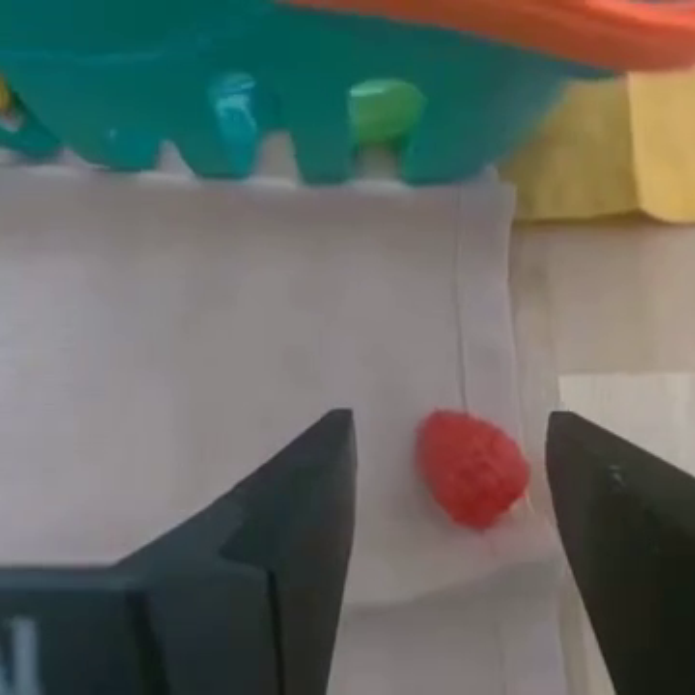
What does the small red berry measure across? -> ~2.9 cm
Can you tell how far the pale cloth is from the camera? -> ~15.6 cm
